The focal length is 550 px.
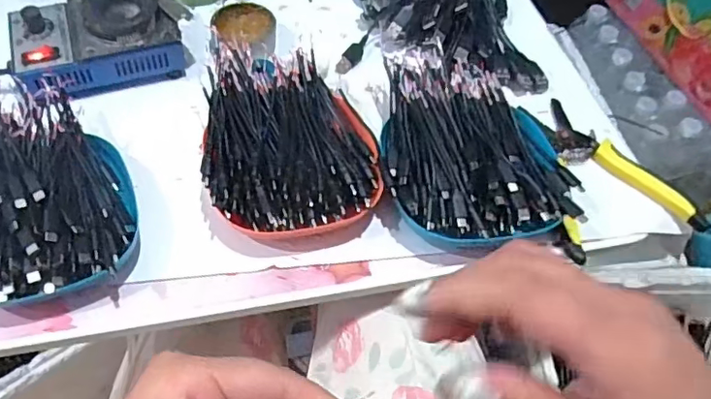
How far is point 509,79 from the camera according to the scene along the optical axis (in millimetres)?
542

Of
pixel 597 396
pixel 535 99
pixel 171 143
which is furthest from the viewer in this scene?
pixel 535 99

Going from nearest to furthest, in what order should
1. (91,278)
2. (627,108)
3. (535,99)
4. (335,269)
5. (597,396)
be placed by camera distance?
(597,396) < (91,278) < (335,269) < (535,99) < (627,108)

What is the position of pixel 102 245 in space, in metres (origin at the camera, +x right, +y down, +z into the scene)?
(-0.181, 0.033, 0.373)

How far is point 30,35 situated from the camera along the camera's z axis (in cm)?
47.0

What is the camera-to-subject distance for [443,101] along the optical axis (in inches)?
18.45

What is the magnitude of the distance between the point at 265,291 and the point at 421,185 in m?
0.14

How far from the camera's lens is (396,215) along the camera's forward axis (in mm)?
449

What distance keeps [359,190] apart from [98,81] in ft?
0.85

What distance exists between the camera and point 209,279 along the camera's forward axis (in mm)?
406

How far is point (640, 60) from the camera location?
3.463 ft

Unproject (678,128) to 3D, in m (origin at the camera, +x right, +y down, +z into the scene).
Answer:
(0.500, -0.111, 0.943)

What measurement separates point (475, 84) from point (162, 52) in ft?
0.93

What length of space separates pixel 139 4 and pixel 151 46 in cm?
3.9

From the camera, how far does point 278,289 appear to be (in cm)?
40.6

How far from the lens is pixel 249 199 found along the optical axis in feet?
1.28

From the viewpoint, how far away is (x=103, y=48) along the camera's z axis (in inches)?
18.55

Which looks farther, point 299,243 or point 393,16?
point 393,16

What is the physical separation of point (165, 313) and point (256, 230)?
0.294ft

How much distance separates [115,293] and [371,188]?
209 mm

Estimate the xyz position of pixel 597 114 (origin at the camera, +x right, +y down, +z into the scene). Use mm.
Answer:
(216, -77, 535)

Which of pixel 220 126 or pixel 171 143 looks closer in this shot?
pixel 220 126

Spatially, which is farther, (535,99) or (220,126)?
(535,99)
